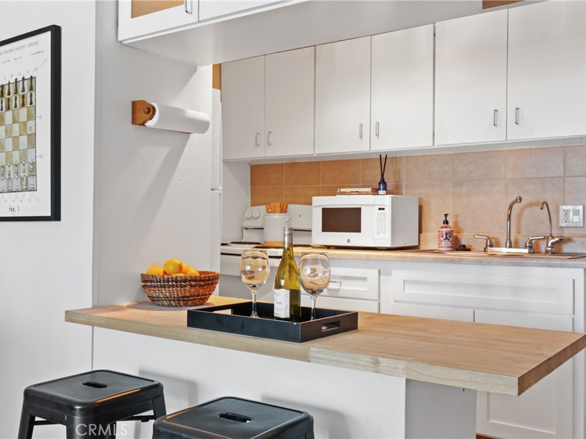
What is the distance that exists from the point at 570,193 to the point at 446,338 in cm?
221

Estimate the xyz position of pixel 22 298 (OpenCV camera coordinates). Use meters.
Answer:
(-1.02, 0.30, 2.30)

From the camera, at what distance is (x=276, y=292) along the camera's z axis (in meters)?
1.59

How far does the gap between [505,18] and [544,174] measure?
2.86ft

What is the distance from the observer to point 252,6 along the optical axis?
69.7 inches

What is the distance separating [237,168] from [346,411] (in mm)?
3221

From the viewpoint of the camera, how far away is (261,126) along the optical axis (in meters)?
4.23

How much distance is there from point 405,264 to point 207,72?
4.85 feet

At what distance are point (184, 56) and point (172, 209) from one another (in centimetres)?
57

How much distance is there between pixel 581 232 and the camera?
3335mm

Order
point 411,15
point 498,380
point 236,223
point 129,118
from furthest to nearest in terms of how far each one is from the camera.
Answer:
point 236,223, point 129,118, point 411,15, point 498,380

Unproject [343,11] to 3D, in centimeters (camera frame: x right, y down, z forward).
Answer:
(15, -60, 178)

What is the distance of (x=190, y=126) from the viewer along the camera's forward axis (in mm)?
2276

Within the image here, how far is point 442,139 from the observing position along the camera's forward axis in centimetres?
343

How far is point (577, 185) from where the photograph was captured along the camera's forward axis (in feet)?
11.0

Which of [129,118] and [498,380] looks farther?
[129,118]

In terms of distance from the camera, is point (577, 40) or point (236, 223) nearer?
point (577, 40)

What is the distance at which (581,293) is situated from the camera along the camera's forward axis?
2754 mm

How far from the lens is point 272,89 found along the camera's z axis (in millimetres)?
4205

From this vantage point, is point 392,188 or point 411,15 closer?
point 411,15

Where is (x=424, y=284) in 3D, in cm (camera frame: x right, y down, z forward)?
(67, 33, 318)

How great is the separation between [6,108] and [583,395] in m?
2.71

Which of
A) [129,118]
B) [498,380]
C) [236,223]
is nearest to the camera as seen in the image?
[498,380]
